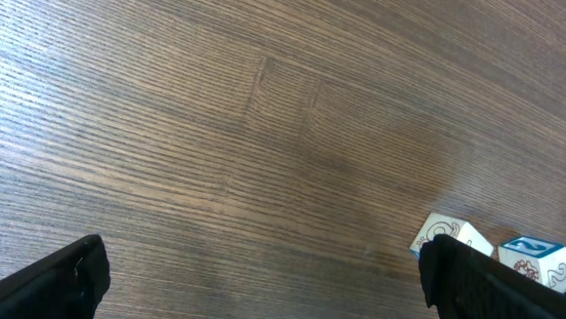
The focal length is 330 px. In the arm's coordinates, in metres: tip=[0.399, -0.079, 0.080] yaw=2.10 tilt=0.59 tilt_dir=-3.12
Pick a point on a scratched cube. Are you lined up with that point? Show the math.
Scratched cube: at (536, 256)
Spot straight below the gripper: (216, 204)
Offset right in the image ≈ 0.214 m
Offset up in the image ≈ -0.040 m
Image right, in the arm's axes = (cos(yaw), sin(yaw)) = (cos(2.10), sin(2.10)) = (-0.505, 0.863)
Image up, in the arm's axes = (-sin(yaw), cos(yaw)) = (-0.863, -0.505)
Move = offset right · image right + offset up · image up = 0.214 · (-0.505, 0.863) + (-0.040) · (-0.863, -0.505) = (-0.074, 0.205) m
Target = tip + move = (0.399, -0.079) + (-0.074, 0.205) = (0.325, 0.126) m
Length of the move = √((-0.074)² + 0.205²) = 0.218 m
Lined up (within 0.02 m)? 0.218 ≥ 0.02, so no
